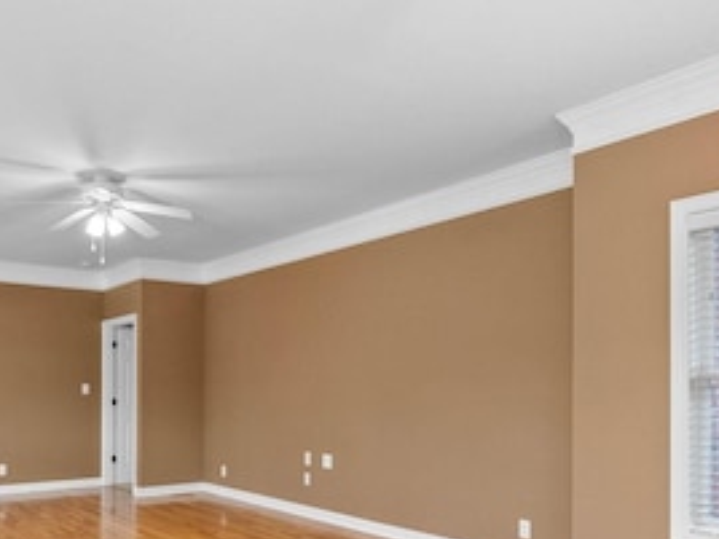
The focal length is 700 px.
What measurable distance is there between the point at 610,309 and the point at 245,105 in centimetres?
210

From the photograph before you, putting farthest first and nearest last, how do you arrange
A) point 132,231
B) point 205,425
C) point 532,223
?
1. point 205,425
2. point 132,231
3. point 532,223

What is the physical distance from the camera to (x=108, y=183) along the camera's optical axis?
4.77 meters

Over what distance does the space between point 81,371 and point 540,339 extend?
5.59m

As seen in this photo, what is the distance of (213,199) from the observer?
5.34 m

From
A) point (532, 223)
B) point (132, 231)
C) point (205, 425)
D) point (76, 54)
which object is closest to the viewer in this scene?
point (76, 54)

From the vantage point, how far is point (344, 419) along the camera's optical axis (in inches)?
231

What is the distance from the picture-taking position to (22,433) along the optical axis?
24.3 feet

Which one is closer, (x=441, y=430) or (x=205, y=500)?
(x=441, y=430)

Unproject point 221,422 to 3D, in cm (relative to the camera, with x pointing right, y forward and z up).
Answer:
(-151, 740, -169)

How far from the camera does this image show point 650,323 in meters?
3.46

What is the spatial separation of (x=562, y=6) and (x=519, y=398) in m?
2.51

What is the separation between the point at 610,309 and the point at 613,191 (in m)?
0.59

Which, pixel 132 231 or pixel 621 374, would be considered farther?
pixel 132 231

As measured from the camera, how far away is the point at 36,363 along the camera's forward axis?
7.63 meters

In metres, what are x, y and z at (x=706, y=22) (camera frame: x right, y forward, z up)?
(1.34, 3.01, 0.92)

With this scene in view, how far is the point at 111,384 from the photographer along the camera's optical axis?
8.04 metres

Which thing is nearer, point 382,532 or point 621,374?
point 621,374

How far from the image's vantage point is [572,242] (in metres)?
4.22

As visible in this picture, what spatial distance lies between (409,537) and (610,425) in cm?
220

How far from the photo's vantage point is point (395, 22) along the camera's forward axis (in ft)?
9.61

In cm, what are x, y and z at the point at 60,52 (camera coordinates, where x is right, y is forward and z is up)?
(-125, 305, 88)

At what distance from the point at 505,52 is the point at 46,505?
19.6ft
